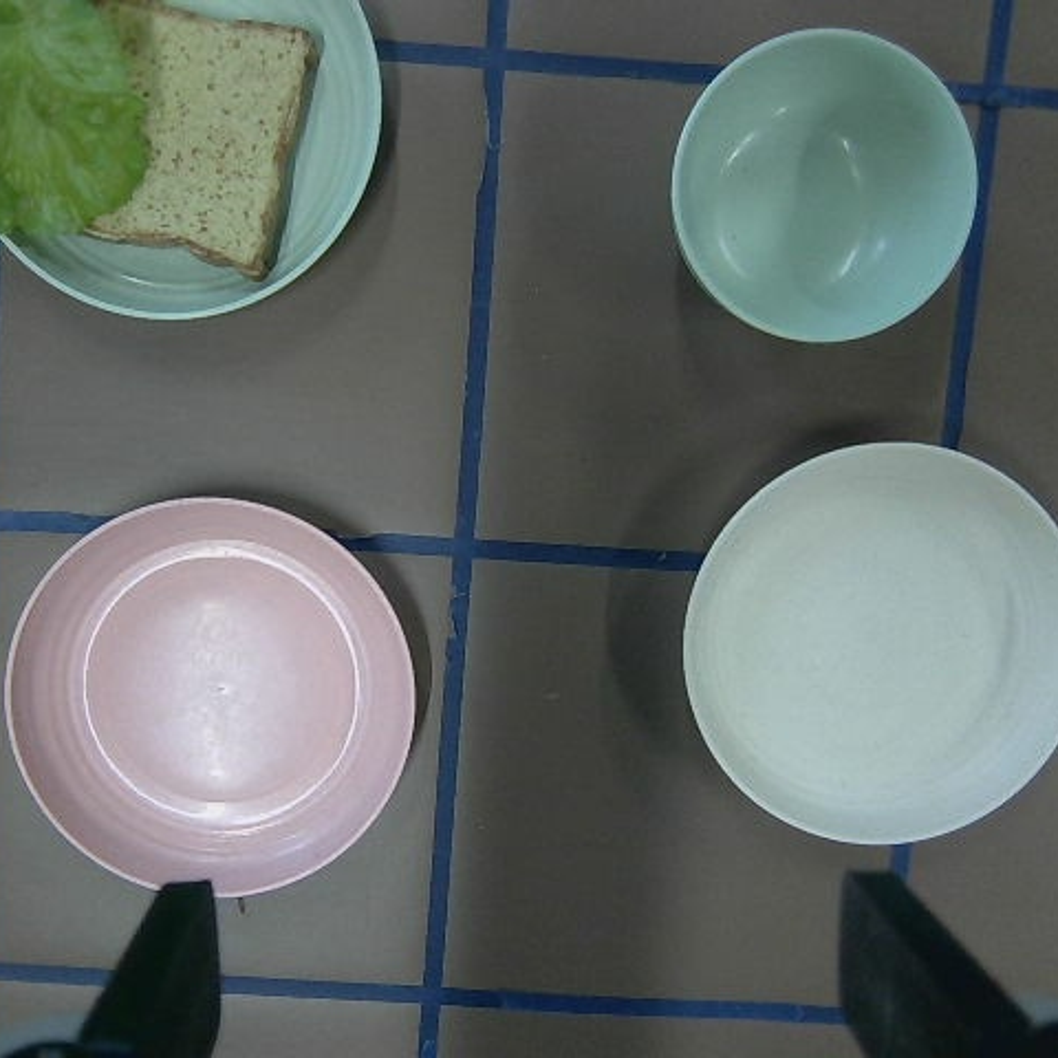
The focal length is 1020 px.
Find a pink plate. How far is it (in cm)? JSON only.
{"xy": [208, 671], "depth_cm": 52.6}
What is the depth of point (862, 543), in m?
0.516
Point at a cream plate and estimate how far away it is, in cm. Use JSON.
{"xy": [884, 649], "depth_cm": 52.2}
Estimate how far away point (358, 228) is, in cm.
50.6
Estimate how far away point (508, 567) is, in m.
0.524
